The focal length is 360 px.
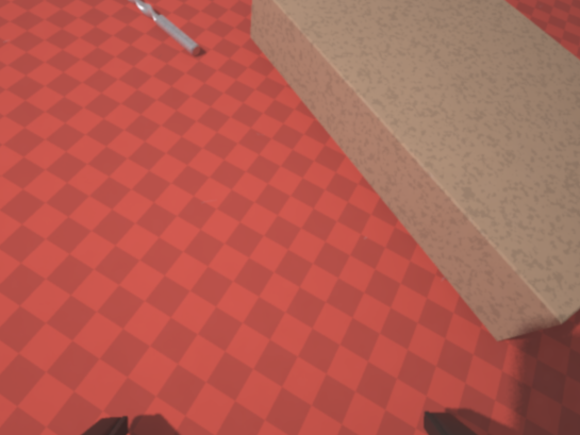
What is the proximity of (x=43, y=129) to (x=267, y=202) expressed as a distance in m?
0.120

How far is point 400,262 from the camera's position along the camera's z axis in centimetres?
17.3

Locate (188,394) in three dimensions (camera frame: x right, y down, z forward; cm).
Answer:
(-3.8, 6.7, 13.3)

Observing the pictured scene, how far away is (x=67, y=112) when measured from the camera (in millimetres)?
188

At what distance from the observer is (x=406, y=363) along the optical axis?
150mm

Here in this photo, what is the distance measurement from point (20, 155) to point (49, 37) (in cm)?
8.6

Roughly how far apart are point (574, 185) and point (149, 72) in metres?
0.222

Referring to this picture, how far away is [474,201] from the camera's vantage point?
0.490ft

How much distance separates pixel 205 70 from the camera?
0.710 feet

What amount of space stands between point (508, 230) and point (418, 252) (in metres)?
0.042

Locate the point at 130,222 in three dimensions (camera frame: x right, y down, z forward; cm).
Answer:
(-7.3, 0.3, 16.3)

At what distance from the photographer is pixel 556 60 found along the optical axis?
0.673ft

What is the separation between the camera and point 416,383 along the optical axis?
14.7 centimetres

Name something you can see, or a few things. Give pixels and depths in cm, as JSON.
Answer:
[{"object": "box", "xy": [461, 132], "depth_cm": 16.8}]

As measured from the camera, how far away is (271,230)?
0.563 feet
